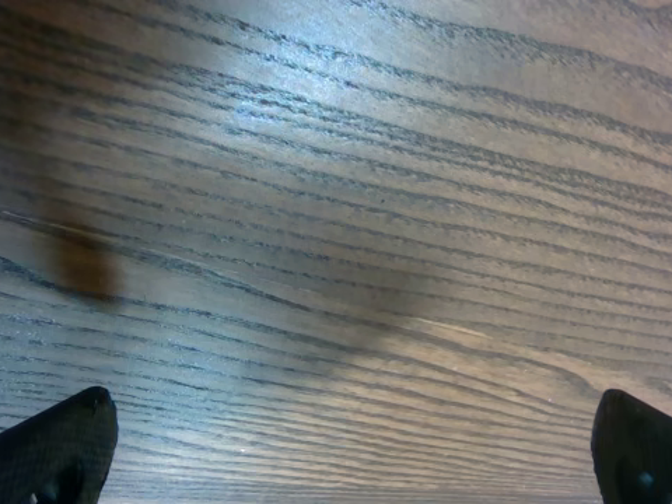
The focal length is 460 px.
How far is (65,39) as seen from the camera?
91 millimetres

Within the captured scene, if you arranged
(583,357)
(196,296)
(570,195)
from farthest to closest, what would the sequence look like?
(583,357) > (570,195) > (196,296)

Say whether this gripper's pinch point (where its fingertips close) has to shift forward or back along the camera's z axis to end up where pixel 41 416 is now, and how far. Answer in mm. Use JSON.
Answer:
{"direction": "back", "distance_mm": 17}

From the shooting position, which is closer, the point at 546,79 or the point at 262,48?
the point at 262,48

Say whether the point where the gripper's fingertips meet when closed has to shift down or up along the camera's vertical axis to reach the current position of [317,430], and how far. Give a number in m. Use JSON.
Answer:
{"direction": "down", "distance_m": 0.026}

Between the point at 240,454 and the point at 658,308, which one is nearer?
the point at 240,454

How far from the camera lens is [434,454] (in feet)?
0.58

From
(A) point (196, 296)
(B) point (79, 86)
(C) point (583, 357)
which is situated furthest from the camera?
(C) point (583, 357)

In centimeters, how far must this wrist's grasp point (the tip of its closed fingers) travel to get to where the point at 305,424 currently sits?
6.1

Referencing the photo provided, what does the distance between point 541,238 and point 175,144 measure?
11.4 centimetres

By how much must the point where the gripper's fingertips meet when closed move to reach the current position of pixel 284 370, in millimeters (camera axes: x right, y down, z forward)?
(-17, 2, 44)

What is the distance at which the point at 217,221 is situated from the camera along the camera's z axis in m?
0.12

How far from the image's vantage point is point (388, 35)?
10.8 centimetres

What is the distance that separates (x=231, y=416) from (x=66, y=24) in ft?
0.36

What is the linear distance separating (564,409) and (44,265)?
19.7cm

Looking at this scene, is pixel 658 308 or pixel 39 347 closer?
pixel 39 347

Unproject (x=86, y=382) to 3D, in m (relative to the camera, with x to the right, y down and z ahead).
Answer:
(-0.066, 0.035, 0.122)

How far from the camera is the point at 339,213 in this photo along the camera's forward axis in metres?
0.12

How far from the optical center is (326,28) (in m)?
0.10

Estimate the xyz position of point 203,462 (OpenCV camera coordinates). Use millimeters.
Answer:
(-42, 67, 145)

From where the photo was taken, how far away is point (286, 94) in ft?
0.35

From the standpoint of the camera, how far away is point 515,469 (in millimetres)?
199

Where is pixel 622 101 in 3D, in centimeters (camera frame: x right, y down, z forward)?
(8.7, -4.6, 13.5)

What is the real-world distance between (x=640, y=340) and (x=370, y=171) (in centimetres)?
14.9

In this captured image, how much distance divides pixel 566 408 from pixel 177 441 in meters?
0.16

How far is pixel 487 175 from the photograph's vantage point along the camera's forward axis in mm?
131

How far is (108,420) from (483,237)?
0.11 metres
